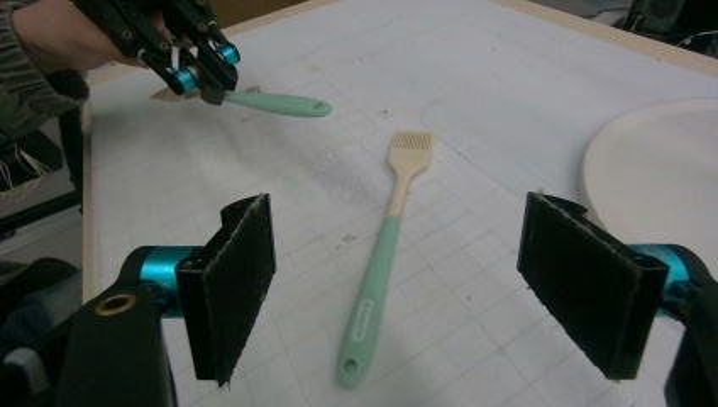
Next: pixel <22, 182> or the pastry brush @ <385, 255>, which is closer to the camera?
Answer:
The pastry brush @ <385, 255>.
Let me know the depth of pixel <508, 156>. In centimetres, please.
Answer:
Approx. 27.8 centimetres.
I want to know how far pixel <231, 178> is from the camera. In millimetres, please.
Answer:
Approx. 303 millimetres.
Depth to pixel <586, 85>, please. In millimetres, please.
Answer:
Approx. 328 millimetres.
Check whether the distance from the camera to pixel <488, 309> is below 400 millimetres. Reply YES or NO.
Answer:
YES.
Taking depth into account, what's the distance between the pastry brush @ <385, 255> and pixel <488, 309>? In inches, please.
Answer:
Approx. 2.6 inches.
